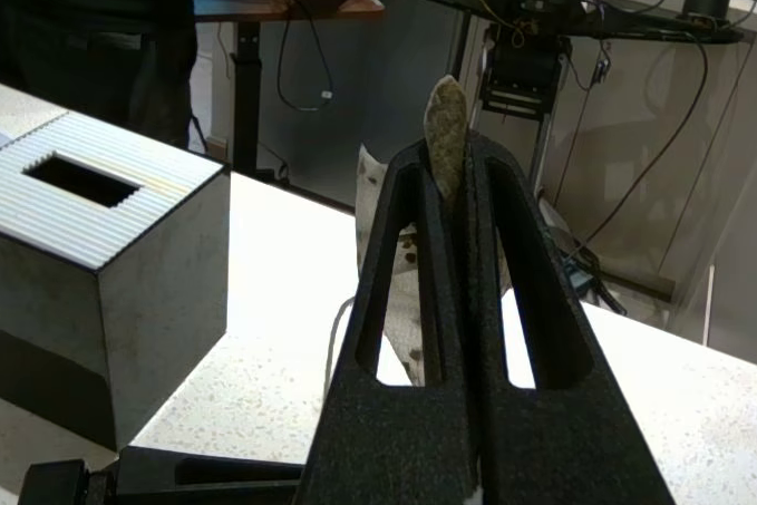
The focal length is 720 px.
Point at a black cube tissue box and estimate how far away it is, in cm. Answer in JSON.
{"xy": [75, 224], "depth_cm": 41.4}
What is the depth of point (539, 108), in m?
1.38
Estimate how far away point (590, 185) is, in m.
1.70
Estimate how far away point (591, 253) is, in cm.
173.8
